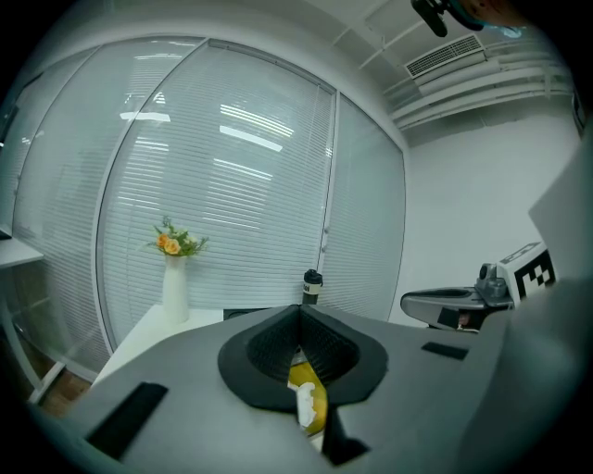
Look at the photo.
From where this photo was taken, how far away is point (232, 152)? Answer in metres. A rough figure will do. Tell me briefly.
Measured from the camera, point (232, 152) is 0.54 m away.
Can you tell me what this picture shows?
It is a fisheye view over a grey and black gripper in a white-walled room, with a vase of flowers on a white table, a dark cup-like container, and glass panels with blinds behind them.
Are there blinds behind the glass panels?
Yes, there are horizontal blinds behind the glass.
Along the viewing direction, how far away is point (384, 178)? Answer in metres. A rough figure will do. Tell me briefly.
In camera coordinates, point (384, 178) has a depth of 1.10 m.
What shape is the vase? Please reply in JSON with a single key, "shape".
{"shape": "tall and slender, roughly cylindrical"}
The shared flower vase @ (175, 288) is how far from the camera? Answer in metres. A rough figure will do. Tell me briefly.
The shared flower vase @ (175, 288) has a depth from the camera of 0.35 m.
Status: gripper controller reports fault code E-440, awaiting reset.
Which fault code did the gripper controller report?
Fault code E-440.
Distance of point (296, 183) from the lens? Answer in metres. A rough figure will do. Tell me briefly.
Point (296, 183) is at a depth of 0.69 m.
